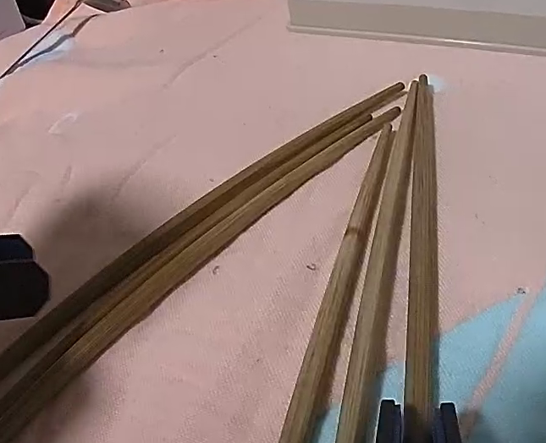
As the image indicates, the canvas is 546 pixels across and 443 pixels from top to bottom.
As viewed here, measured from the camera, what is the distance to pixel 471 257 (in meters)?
0.159

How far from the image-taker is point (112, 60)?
1.250ft

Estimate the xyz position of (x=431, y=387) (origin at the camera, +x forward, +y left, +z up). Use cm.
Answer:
(12.7, -4.1, -4.4)

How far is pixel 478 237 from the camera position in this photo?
0.538ft

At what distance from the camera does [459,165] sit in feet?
0.639

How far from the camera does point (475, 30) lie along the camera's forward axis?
10.50 inches

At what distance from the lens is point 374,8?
0.959 feet

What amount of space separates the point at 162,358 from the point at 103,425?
0.095 feet

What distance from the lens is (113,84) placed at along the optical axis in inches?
13.50

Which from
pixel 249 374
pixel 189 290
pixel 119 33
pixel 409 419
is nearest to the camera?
pixel 409 419

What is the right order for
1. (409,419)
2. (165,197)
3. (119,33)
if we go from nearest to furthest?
(409,419)
(165,197)
(119,33)

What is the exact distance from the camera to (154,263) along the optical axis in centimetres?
19.3

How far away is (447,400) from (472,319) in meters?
0.028

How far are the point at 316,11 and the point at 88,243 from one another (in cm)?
20.4

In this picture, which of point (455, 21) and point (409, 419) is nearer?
point (409, 419)

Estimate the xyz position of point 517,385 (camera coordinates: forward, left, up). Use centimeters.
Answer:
(12.1, -6.3, -4.3)

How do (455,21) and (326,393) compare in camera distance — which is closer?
(326,393)

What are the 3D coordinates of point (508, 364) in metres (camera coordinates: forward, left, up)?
(0.127, -0.063, -0.039)

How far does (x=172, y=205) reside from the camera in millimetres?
220

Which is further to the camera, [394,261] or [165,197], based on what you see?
[165,197]

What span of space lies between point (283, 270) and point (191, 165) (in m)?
0.087

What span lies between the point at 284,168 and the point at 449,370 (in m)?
0.113

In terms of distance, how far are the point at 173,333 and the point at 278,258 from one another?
0.145ft
